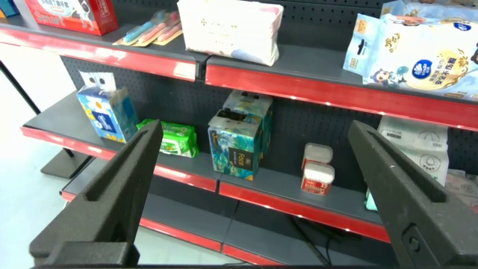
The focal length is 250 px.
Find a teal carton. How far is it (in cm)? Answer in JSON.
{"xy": [107, 104], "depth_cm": 73.2}
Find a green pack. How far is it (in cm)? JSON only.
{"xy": [180, 137], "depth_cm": 75.1}
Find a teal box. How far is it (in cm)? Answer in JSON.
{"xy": [234, 141], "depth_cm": 65.4}
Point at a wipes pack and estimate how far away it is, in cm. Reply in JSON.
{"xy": [412, 53], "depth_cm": 37.7}
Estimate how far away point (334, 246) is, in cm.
93.9
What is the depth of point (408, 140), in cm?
68.6
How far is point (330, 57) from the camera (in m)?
0.51
